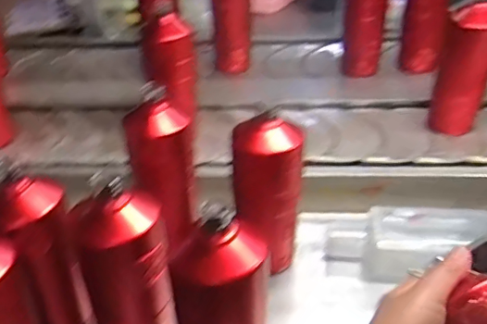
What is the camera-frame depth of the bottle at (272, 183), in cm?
62.5
